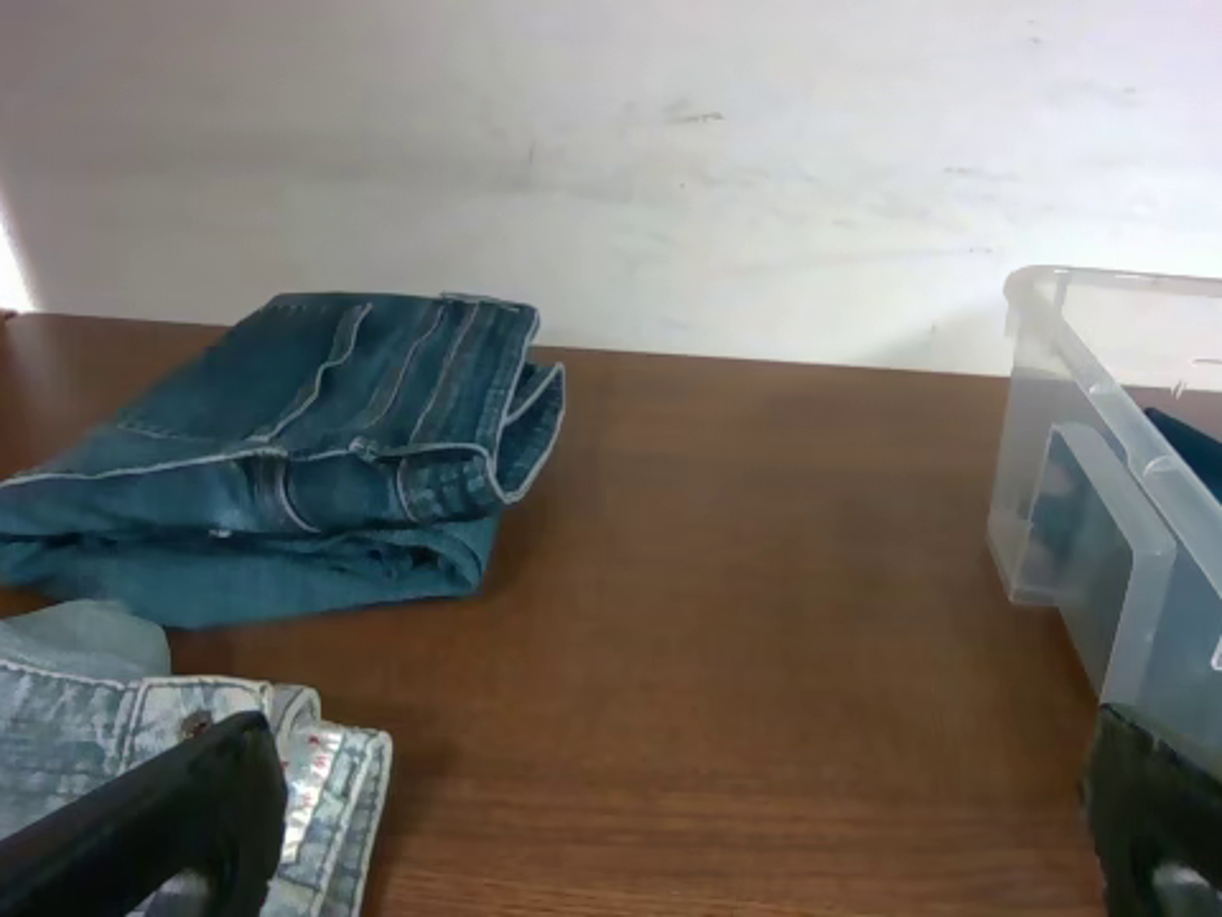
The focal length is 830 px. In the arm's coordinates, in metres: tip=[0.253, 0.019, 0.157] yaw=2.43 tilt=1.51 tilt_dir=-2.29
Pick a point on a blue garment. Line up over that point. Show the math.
Blue garment: at (294, 487)
Where the gripper would land: below the picture
Error right in the picture ≈ -0.160 m
Error up in the picture ≈ 0.230 m
Picture right, in the arm's axes = (cos(yaw), sin(yaw)) = (cos(2.43), sin(2.43)) = (-0.757, 0.653)
Picture up, in the arm's axes = (-sin(yaw), cos(yaw)) = (-0.653, -0.757)
Move = error right × picture right + error up × picture up = -0.160 × (-0.757, 0.653) + 0.230 × (-0.653, -0.757) = (-0.029, -0.279) m
New position = tip + move = (0.253, 0.019) + (-0.029, -0.279) = (0.224, -0.260) m
Distance to move = √((-0.029)² + (-0.279)²) = 0.281 m
Lined up to begin with (within 0.02 m)? 0.281 ≥ 0.02, so no
